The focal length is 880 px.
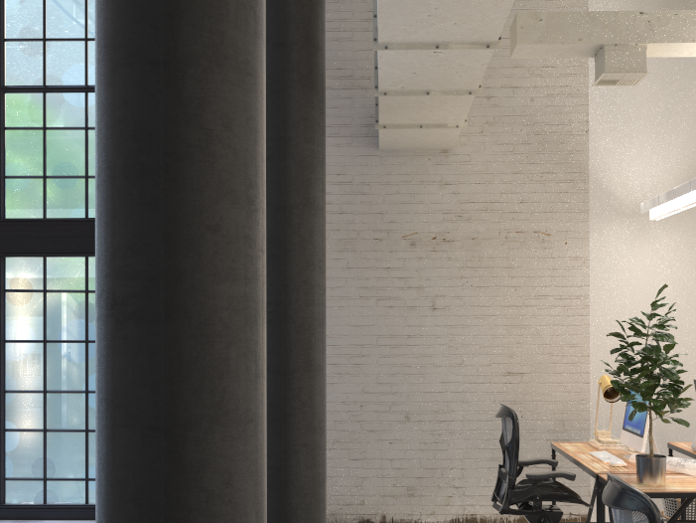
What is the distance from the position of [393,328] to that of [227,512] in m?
4.52

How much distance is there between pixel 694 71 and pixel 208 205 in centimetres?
564

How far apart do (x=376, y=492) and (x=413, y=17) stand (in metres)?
4.08

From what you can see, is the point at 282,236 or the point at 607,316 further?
the point at 607,316

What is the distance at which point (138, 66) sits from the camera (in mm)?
2593

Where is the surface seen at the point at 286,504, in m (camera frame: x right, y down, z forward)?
(-0.39, 1.55, 5.52)

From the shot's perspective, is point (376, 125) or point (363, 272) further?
point (363, 272)

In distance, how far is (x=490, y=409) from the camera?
6.92m

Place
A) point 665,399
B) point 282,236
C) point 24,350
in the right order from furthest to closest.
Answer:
point 24,350 → point 282,236 → point 665,399

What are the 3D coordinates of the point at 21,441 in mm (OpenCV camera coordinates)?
(-2750, 1518, 7366)

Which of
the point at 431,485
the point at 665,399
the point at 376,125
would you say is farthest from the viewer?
the point at 431,485

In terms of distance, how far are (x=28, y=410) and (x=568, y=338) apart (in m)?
4.51

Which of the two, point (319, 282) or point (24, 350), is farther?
point (24, 350)

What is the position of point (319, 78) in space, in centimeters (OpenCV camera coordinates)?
(-19, -119, 585)

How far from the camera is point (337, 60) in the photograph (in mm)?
7175

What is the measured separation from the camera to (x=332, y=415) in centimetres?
697

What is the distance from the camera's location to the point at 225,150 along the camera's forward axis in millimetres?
2622

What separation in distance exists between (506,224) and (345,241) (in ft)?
4.25

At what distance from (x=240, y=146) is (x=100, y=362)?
77 cm

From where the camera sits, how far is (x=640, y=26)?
4759mm

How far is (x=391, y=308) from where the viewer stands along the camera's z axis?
701cm

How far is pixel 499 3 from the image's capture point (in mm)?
3918

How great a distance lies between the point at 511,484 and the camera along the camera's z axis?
5.33m
